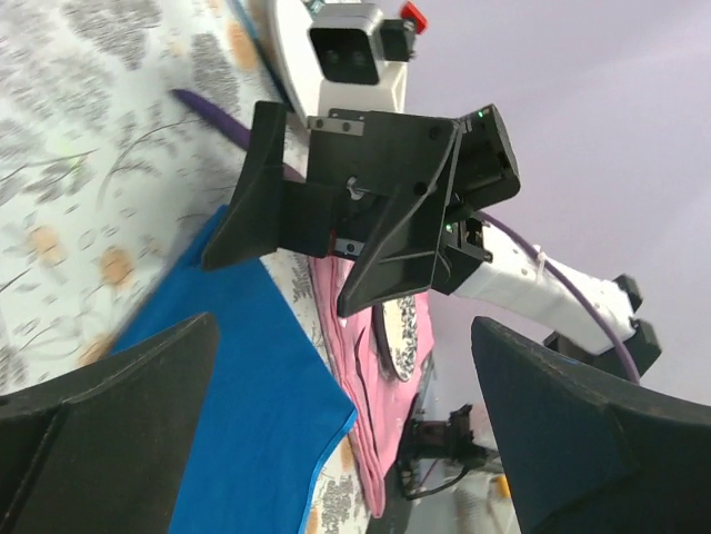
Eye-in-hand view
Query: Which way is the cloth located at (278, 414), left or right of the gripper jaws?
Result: Left
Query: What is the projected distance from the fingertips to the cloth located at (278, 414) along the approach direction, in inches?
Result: 2.0 inches
